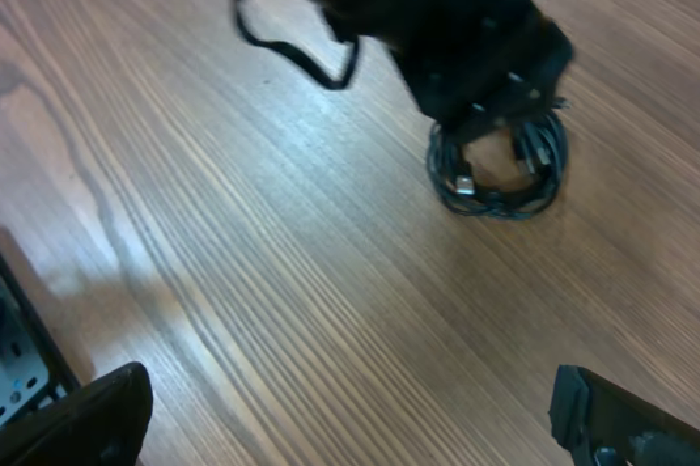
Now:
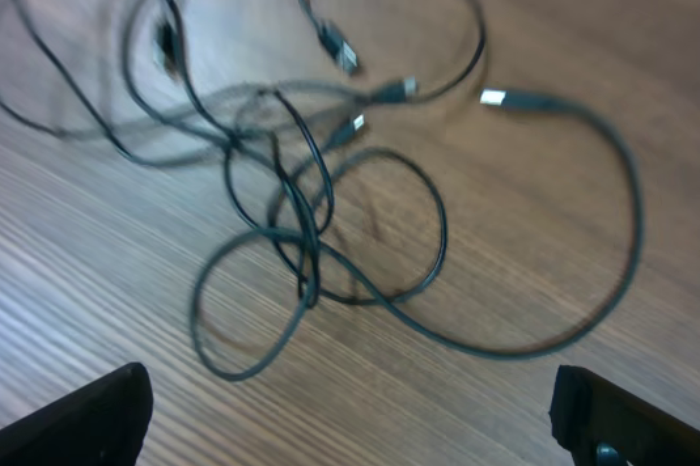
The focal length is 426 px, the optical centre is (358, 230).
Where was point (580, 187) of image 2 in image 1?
[665, 254]
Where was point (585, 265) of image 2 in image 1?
[657, 315]
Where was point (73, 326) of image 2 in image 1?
[253, 253]
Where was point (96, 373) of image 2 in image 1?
[258, 290]
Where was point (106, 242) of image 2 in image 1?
[294, 202]
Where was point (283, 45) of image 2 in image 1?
hidden
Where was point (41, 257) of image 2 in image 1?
[246, 200]
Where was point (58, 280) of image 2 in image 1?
[253, 218]
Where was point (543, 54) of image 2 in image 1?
[654, 148]
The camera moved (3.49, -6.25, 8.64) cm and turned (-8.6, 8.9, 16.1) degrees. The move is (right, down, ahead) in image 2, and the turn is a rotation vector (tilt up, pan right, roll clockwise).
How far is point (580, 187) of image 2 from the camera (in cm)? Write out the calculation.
Same point in image 1: (665, 254)
Lens distortion: small
Corrected for the turn = (665, 254) rotated by (8.6, -8.9, -16.1) degrees = (565, 120)
Parallax in y = 120 - 187 = -67 px
Pixels from centre = 120 - 230 = -110 px
Depth = (focal length * move down - pixels from centre * move ahead) / parallax = (426 * (-6.25) - (-110) * 8.64) / (-67) = (-2662.5 - (-950.4)) / (-67) = -1712.1 / (-67) = 25.6 cm
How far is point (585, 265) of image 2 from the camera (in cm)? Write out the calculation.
Same point in image 1: (657, 315)
Lens distortion: small
Corrected for the turn = (657, 315) rotated by (8.6, -8.9, -16.1) degrees = (569, 177)
Parallax in y = 177 - 265 = -88 px
Pixels from centre = 177 - 230 = -53 px
Depth = (focal length * move down - pixels from centre * move ahead) / parallax = (426 * (-6.25) - (-53) * 8.64) / (-88) = (-2662.5 - (-457.92)) / (-88) = -2204.58 / (-88) = 25.1 cm
